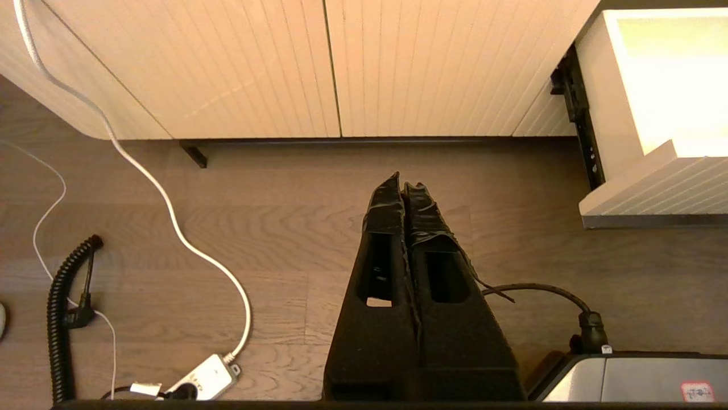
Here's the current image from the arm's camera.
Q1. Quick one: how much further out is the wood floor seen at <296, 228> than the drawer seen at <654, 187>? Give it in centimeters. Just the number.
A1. 37.9

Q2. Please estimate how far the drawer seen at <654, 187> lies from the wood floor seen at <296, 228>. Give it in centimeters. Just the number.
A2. 56.1

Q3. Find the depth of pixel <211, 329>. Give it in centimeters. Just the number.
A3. 66.7

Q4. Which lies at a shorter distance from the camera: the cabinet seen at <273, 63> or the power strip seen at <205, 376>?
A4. cabinet

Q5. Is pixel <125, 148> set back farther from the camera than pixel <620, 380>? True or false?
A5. True.

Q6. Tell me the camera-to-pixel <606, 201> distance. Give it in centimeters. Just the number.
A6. 39.5

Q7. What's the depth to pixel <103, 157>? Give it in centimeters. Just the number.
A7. 78.4

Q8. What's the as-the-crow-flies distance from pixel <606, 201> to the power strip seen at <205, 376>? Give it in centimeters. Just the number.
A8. 64.4

